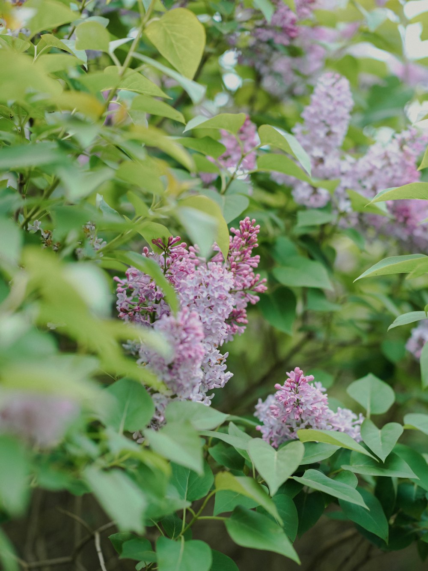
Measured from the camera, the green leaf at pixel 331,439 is 66 centimeters away.
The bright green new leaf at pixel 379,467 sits 72 centimeters from the camera.
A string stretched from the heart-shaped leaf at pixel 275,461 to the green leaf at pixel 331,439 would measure 6 centimeters.
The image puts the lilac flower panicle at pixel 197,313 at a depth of 63 centimeters.
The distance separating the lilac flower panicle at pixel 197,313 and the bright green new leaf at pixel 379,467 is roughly 24 centimeters.
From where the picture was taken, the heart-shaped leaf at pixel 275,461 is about 62 centimeters away.
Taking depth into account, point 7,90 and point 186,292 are 21 centimeters apart.
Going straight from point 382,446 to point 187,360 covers 23 centimeters.
